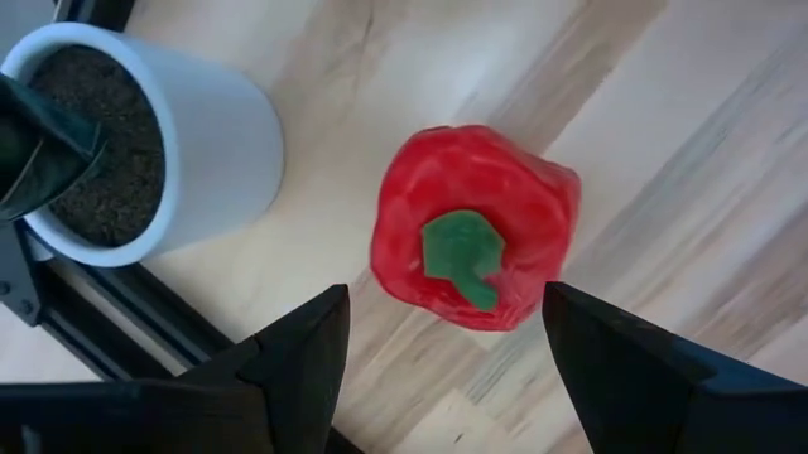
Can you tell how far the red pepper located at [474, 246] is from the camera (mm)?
~127 mm
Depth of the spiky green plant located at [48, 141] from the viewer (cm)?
~13.5 cm
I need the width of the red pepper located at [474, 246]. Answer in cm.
~6.2 cm
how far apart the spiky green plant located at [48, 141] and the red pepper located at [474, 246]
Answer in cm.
~14.5 cm
